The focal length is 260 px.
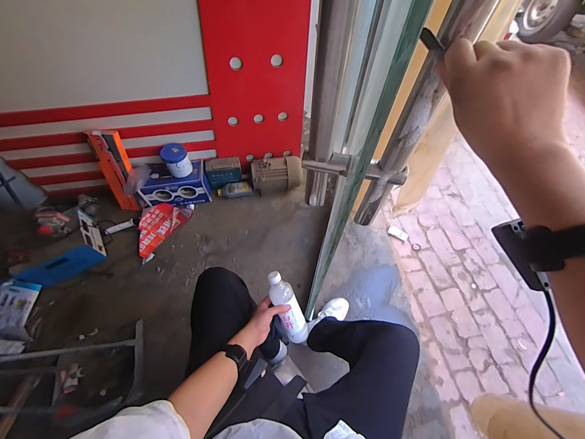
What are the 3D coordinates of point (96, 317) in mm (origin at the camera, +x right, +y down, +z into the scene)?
(-857, 426, 1127)

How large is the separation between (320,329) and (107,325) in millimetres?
924

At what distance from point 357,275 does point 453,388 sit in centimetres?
66.2

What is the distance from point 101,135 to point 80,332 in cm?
85.7

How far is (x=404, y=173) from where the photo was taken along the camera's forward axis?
420mm

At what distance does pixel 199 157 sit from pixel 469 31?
1.32 meters

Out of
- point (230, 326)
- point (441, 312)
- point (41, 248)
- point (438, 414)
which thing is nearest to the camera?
point (230, 326)

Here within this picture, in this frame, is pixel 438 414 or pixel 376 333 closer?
pixel 376 333

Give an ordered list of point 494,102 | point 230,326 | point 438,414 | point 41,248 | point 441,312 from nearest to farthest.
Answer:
point 494,102
point 230,326
point 438,414
point 41,248
point 441,312

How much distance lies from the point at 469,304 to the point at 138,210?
6.133 ft

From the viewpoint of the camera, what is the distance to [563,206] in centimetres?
19.7

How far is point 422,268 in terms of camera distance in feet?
4.90

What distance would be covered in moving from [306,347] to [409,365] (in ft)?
1.77

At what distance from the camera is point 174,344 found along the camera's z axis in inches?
44.50

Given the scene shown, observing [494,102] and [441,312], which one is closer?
[494,102]

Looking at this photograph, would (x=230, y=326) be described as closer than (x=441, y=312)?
Yes

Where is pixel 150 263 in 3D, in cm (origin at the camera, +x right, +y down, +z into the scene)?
(-70.0, 21.6, 127.6)

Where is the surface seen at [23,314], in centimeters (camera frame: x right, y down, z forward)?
(-108.4, 38.3, 104.1)

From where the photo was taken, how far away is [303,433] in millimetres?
477

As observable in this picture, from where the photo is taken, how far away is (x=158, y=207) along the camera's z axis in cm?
140.8

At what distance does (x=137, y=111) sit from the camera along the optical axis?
115.0 centimetres

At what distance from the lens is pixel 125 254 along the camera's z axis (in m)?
1.30

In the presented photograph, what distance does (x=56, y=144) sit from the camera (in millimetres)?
1227
